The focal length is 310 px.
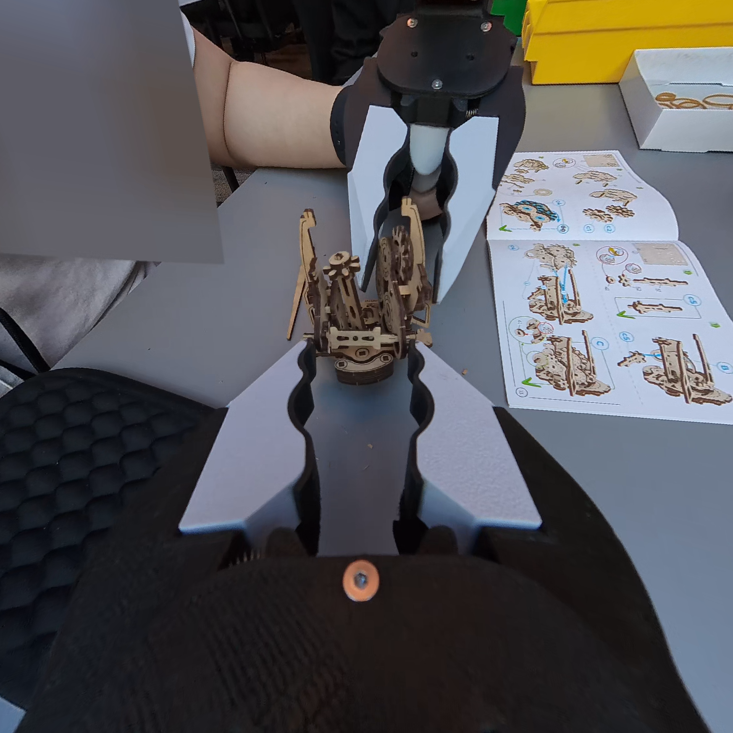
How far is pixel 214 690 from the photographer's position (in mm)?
40

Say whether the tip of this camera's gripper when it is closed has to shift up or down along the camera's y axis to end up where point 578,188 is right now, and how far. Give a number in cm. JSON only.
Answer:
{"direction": "up", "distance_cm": 14.8}

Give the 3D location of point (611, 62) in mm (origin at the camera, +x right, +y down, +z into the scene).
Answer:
(311, -385, 390)

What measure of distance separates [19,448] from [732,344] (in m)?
0.411

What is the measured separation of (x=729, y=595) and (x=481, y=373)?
13.3cm

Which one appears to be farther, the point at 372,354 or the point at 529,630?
the point at 372,354

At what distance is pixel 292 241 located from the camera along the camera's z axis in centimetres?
27.7

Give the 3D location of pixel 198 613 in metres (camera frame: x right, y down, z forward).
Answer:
(-0.025, 0.037, 0.047)

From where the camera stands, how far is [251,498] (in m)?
0.067

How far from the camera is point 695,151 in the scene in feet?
0.988

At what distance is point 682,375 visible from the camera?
0.579ft

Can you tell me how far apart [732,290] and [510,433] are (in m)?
0.249

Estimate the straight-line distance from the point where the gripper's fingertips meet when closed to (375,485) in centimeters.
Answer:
7.5

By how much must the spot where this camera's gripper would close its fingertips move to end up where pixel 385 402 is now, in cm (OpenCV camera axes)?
(1.3, 3.5, 3.0)

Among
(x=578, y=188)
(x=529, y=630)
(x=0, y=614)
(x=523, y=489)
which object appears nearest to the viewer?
(x=529, y=630)

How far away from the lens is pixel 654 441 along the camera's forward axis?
0.158m

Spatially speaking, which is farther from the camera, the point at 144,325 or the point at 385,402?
the point at 144,325

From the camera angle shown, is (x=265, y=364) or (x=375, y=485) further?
(x=265, y=364)

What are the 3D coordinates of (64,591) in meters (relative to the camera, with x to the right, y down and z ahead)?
(-0.125, 0.093, 0.127)

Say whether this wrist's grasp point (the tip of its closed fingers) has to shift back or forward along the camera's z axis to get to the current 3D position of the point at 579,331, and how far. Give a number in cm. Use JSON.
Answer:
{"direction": "forward", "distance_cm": 4.6}

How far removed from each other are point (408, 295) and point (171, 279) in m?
0.222

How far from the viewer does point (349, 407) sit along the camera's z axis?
0.601ft

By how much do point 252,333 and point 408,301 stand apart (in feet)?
0.413

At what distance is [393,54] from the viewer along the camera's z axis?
17.1cm

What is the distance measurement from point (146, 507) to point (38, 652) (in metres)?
0.121

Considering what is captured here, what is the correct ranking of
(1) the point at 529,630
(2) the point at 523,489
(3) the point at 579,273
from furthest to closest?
(3) the point at 579,273 > (2) the point at 523,489 > (1) the point at 529,630

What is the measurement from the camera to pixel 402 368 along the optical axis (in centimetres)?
19.5
